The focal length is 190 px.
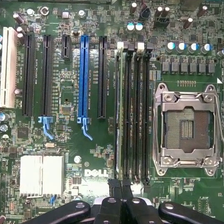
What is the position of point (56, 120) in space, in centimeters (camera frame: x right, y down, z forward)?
(-6.2, 1.0, 21.3)

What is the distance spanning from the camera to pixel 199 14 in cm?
22.0

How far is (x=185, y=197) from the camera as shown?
212mm

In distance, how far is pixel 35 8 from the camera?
0.22 metres

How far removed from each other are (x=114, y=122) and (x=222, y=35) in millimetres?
163

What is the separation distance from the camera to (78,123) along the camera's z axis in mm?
202

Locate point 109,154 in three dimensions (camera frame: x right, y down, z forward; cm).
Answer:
(-0.3, 4.8, 21.2)

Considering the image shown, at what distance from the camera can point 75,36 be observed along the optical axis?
21.9cm

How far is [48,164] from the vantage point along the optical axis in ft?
0.66

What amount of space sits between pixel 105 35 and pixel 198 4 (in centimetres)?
10.9

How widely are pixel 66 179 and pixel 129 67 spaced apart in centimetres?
14.4

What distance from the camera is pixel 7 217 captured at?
0.674ft

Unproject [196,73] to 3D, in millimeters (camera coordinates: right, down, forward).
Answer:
(98, -44, 220)

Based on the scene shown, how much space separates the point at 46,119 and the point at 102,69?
82mm

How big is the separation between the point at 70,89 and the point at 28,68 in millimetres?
50

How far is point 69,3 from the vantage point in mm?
221

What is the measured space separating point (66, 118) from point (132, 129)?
7.5cm

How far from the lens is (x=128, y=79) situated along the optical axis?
21.6 cm
